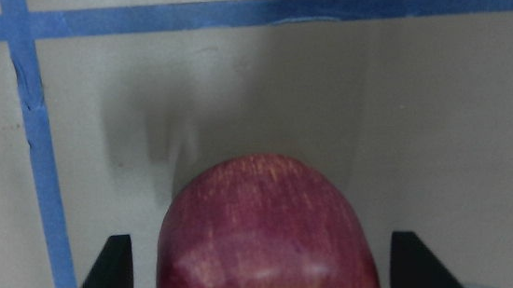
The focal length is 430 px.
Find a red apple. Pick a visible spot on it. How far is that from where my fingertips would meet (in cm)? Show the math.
Where the fingertips would meet: at (259, 243), depth ≈ 16.0 cm
Red apple: at (258, 235), depth ≈ 12.4 cm
Forward = object depth − fingertip depth = 12.4 − 16.0 = -3.6 cm
Right of the fingertips ≈ -0.3 cm
Down from the fingertips ≈ -1.5 cm
Total distance = √(forward² + right² + down²) = √((-3.6)² + (-0.3)² + (-1.5)²) = 3.9 cm
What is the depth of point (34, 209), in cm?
17.9
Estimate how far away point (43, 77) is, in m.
0.164
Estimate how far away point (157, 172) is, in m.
0.175
